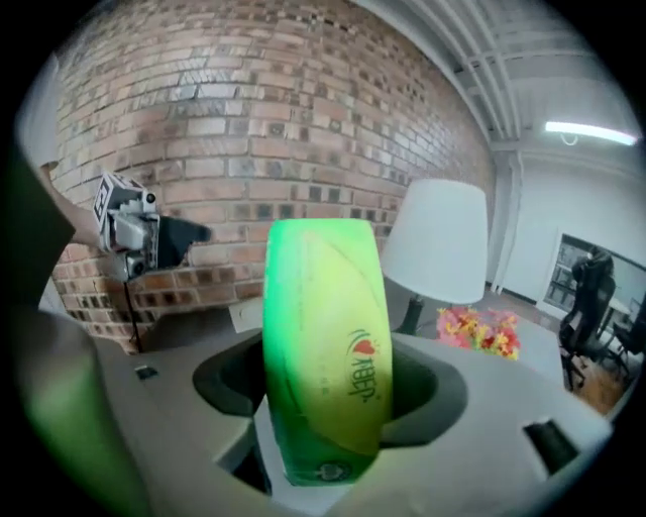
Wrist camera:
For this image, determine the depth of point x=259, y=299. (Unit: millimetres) about 400 millimetres
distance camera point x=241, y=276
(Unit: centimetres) about 44.9 centimetres
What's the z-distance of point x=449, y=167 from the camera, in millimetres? about 799 millimetres
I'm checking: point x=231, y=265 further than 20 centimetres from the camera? yes
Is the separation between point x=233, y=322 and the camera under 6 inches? no
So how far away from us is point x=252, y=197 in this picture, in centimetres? about 40.1 centimetres
